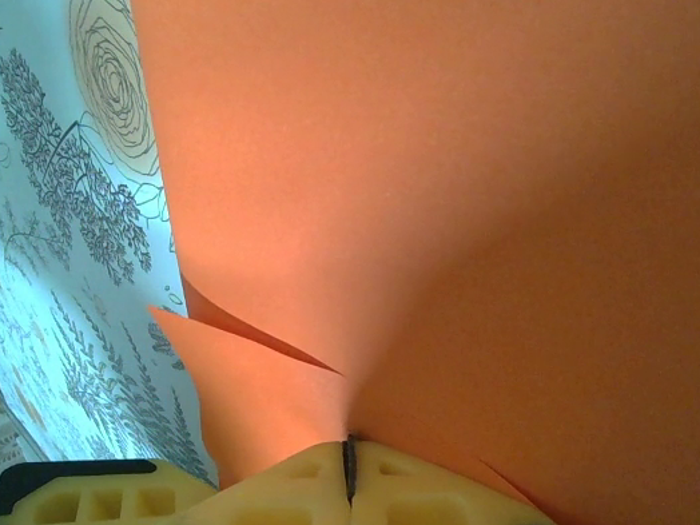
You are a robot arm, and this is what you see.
Input: At what distance from the camera does the surface at [290, 274] appear (mm)?
Output: 88mm.
Input: Distance of the surface at [612, 360] from the lens (mm)?
Output: 54mm.
Input: Given the surface at [295, 259] and the surface at [549, 71], return the one closer to the camera.
Output: The surface at [549, 71].
Input: Work out whether the surface at [229, 493] or the surface at [315, 410] is the more distant one.
Output: The surface at [315, 410].
Input: Between the surface at [295, 259] and the surface at [315, 410], what's the distance (mm)?
Output: 32mm.
Input: Can you tell how far the surface at [189, 410] is from the camera (mm)?
Output: 150mm.
Input: Estimate the distance that separates the surface at [189, 410] and the surface at [290, 274]. [mm]
Output: 83mm.
